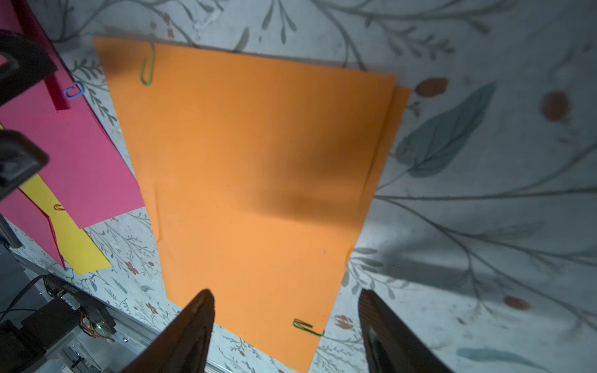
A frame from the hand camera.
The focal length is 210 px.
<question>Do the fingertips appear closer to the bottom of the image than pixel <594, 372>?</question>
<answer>No.</answer>
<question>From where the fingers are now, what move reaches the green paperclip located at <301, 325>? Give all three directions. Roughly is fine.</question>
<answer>0.01 m right, then 0.06 m down, then 0.03 m forward.</answer>
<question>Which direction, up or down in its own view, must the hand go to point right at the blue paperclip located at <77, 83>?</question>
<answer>Up.</answer>
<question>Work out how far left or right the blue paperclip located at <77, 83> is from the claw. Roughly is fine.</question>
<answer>0.14 m left.</answer>
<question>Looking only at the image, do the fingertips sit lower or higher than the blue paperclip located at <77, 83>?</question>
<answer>Lower.</answer>
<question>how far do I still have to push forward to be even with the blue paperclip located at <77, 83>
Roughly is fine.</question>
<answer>0.09 m.</answer>
